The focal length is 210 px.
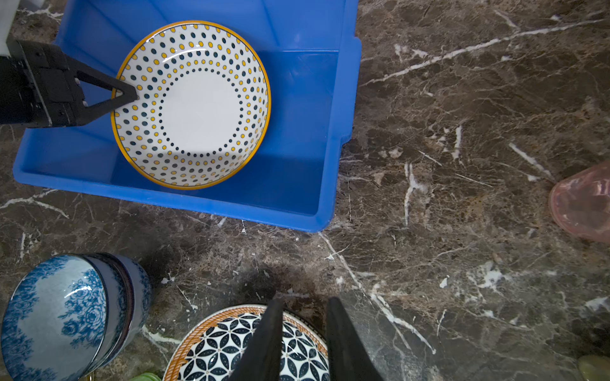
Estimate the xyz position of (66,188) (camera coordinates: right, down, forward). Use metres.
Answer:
(-0.253, 0.000, 0.226)

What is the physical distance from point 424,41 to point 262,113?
0.231 m

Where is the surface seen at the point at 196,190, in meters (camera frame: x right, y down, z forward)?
(-0.154, 0.003, 0.304)

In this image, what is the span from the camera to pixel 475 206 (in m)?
0.241

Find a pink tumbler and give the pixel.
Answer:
(584,204)

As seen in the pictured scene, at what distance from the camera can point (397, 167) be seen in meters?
0.263

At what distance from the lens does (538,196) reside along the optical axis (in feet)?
0.759

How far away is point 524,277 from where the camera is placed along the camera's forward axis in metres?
0.222

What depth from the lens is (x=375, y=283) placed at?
24.7 centimetres

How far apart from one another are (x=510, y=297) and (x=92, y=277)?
472 mm

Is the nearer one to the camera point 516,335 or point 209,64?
point 516,335

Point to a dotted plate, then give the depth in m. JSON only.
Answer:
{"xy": [198, 109], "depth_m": 0.306}

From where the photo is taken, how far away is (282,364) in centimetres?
23.5

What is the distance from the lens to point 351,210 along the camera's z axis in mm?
265

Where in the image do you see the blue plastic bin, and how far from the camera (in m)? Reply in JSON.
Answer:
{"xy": [297, 99], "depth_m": 0.295}

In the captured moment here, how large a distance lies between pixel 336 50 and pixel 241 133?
169 mm

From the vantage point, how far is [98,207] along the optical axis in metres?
0.334

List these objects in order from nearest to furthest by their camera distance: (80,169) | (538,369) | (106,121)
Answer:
(538,369)
(80,169)
(106,121)

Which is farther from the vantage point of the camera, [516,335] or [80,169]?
[80,169]

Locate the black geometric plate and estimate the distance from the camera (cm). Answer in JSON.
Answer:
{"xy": [224, 350], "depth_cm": 24.5}

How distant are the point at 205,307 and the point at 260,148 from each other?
20.9 centimetres
